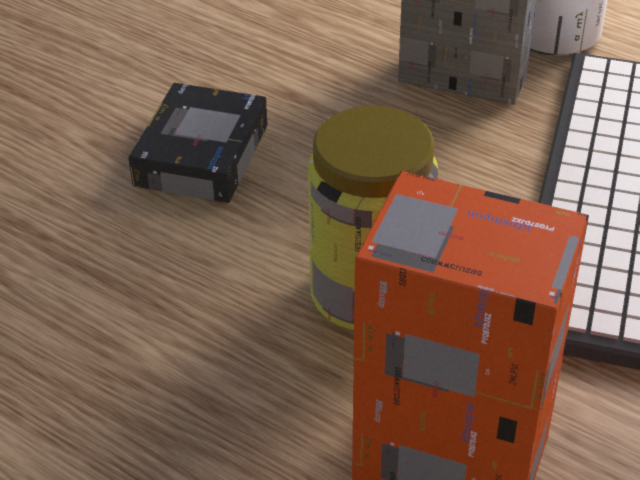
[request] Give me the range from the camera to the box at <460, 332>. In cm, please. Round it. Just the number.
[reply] 56
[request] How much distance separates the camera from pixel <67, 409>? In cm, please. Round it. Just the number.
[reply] 71
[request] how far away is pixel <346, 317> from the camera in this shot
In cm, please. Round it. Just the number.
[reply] 74
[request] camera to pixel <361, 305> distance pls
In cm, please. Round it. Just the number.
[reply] 57
